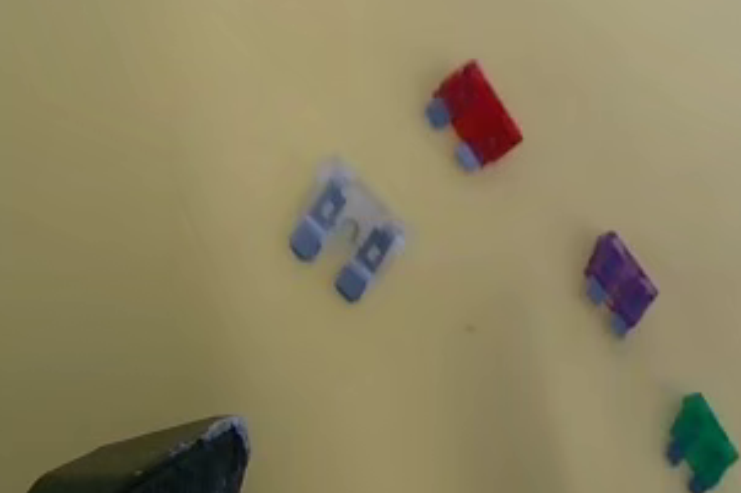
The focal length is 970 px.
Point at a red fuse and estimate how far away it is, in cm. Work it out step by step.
Pixel: (464, 101)
Opposite edges: (445, 80), (495, 158)
Size in pixels = √((495 − 445)² + (158 − 80)²) = 93 px
Real size ≈ 1.7 cm
Depth = focal length × real size / size in pixels = 970 × 1.7 / 93 = 17.7 cm
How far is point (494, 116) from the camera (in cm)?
18.3
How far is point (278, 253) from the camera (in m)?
0.146
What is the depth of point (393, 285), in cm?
16.1
